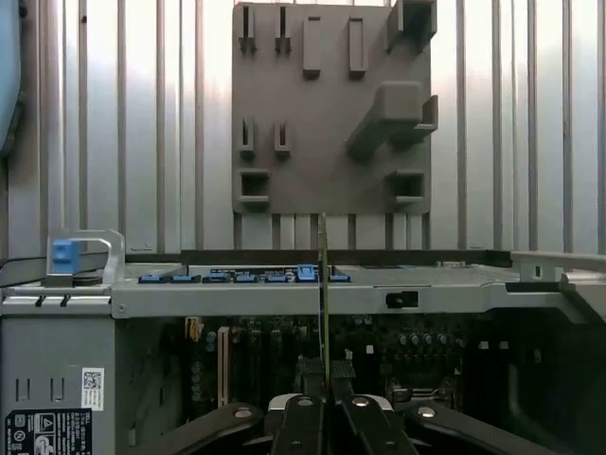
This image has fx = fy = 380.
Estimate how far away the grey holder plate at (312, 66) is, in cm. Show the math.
Real size ≈ 20.0 cm
Edge pixels: (233, 107), (436, 107)
Apparent size = 436 − 233 = 203 px
Depth = focal length × real size / apparent size = 380 × 20.0 / 203 = 37.4 cm
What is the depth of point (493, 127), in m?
0.40
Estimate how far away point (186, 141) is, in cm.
38.7
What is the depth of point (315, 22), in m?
0.38
